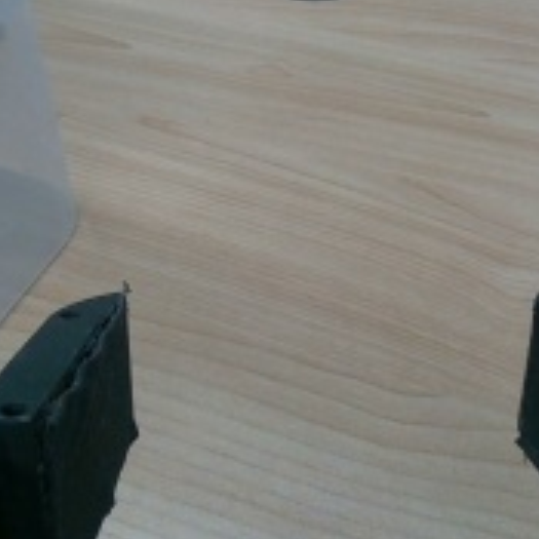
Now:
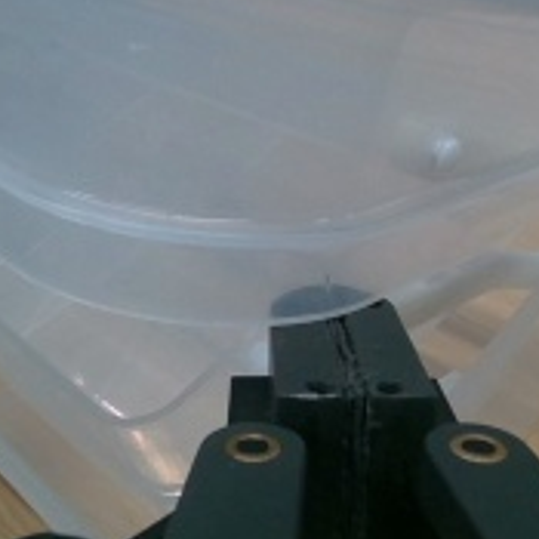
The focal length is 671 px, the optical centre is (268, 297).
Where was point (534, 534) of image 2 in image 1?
on the gripper
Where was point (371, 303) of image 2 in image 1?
moved
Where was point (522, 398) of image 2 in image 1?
[9, 213]
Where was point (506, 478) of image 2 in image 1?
on the gripper
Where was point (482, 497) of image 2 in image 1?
on the gripper
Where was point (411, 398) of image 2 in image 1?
on the gripper
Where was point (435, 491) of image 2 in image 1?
on the gripper
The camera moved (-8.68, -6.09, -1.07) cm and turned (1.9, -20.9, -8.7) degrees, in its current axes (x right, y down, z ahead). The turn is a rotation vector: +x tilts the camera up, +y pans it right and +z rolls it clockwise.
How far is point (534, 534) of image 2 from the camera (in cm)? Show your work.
Same point in image 1: it moves with the camera, so can't triangulate
Estimated depth ~ 6.0 cm
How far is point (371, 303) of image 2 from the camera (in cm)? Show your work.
Same point in image 1: it moved, so can't triangulate
Estimated depth ~ 12.4 cm
